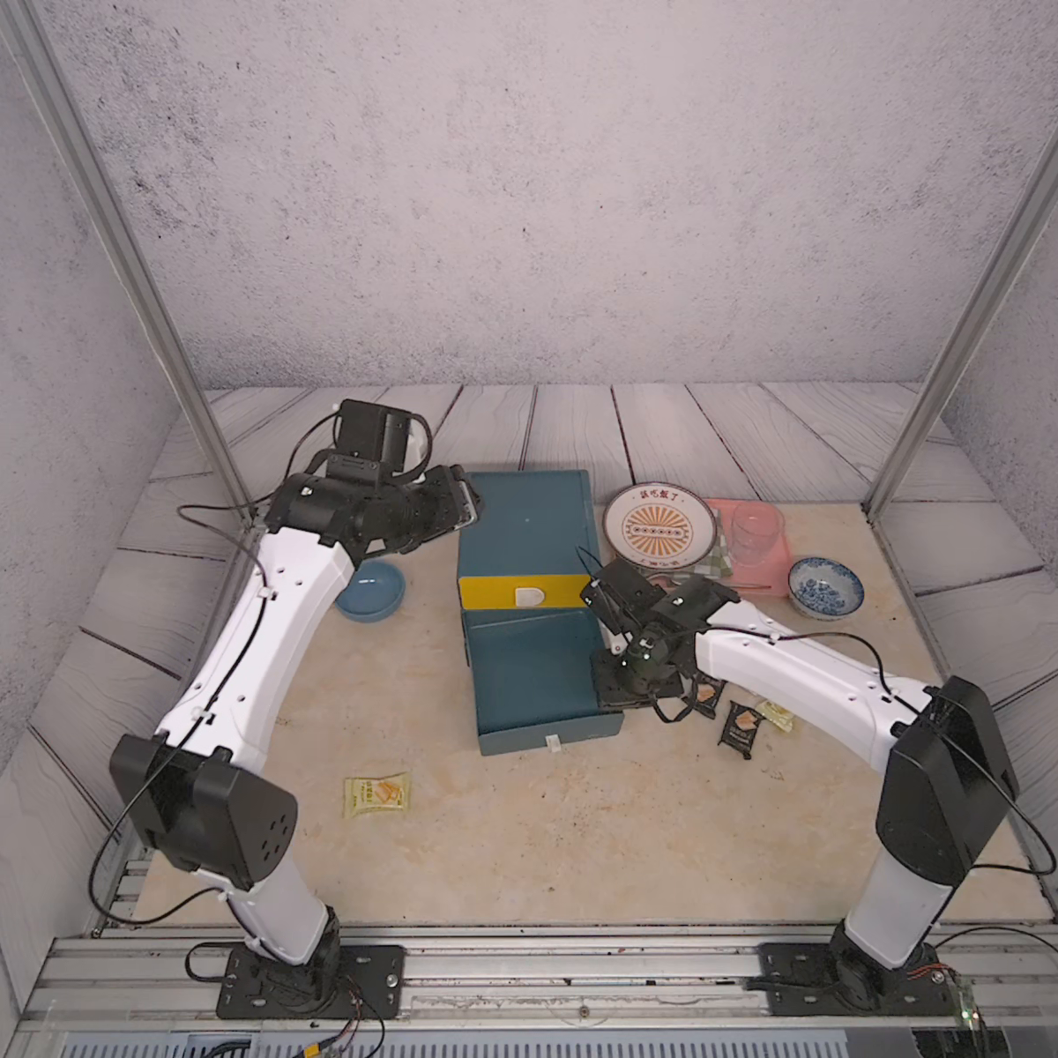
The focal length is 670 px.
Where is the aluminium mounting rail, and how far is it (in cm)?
(457, 979), 76.1 cm
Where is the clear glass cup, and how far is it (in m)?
(756, 527), 1.145 m
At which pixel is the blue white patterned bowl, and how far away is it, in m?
(823, 589), 1.089 m
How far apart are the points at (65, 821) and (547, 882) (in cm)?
57.9
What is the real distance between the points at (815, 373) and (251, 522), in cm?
102.0
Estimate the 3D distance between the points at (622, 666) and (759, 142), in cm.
66.3
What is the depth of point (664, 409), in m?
1.121
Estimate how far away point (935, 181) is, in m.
0.852
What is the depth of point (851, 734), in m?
0.504
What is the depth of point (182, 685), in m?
1.061
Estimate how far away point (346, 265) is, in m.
0.936
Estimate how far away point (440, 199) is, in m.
0.870
